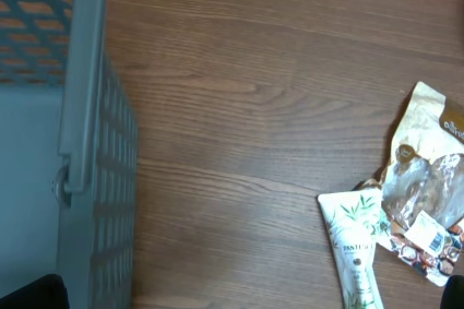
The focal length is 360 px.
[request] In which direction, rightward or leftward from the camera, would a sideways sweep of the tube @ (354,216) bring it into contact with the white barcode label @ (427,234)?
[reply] Rightward.
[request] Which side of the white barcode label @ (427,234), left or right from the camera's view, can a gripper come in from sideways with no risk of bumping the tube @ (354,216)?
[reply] Right.
